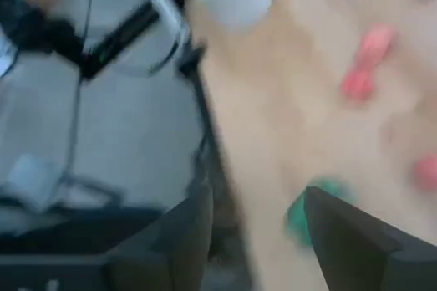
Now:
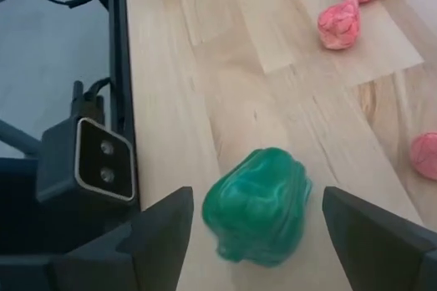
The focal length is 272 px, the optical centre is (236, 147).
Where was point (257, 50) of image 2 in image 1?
[301, 111]
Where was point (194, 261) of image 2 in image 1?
[285, 259]
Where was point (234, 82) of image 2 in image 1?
[289, 136]
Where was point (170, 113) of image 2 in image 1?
[250, 164]
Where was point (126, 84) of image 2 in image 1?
[216, 148]
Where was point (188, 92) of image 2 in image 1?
[259, 148]
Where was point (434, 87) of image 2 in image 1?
[430, 121]
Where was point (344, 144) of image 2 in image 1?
[371, 171]
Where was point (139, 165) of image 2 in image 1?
[237, 202]
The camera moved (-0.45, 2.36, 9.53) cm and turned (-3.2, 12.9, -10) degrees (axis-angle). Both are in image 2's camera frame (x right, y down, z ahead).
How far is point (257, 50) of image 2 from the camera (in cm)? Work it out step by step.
Same point in image 1: (301, 111)
Lens distortion: small
Corrected for the turn = (301, 111) rotated by (3.2, -12.9, 10) degrees = (246, 103)
Shift in y = 103 − 50 = 53 px
Pixels from centre = 103 − 147 = -44 px
Depth = (focal length × move down − pixels from centre × move ahead) ÷ shift = (272 × 2.36 − (-44) × 9.53) ÷ 53 = (641.92 − (-419.32)) ÷ 53 = 1061.24 ÷ 53 = 20.0 cm
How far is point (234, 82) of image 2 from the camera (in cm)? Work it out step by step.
Same point in image 1: (289, 136)
Lens distortion: small
Corrected for the turn = (289, 136) rotated by (3.2, -12.9, 10) degrees = (230, 125)
Shift in y = 125 − 82 = 43 px
Pixels from centre = 125 − 147 = -22 px
Depth = (focal length × move down − pixels from centre × move ahead) ÷ shift = (272 × 2.36 − (-22) × 9.53) ÷ 43 = (641.92 − (-209.66)) ÷ 43 = 851.58 ÷ 43 = 19.8 cm
